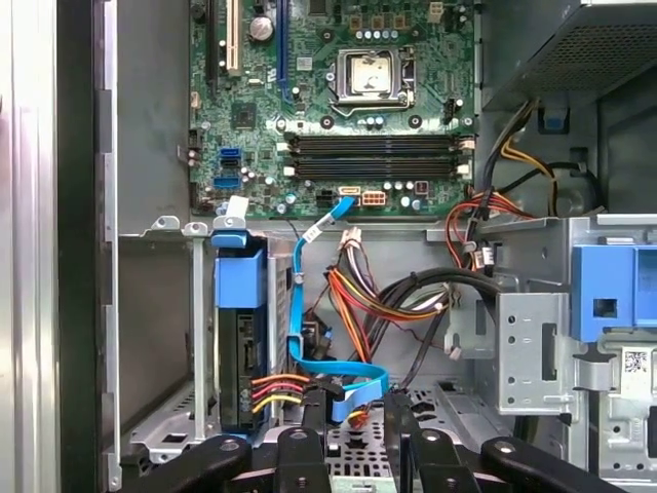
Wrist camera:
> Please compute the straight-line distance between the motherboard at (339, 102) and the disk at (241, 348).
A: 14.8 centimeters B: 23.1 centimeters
B
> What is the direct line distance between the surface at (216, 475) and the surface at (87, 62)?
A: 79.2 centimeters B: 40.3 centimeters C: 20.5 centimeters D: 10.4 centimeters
C
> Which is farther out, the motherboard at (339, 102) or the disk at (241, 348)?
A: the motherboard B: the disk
A
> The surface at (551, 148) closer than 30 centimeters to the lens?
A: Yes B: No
B
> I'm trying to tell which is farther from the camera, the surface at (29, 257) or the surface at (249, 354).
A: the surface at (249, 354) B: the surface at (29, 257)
B
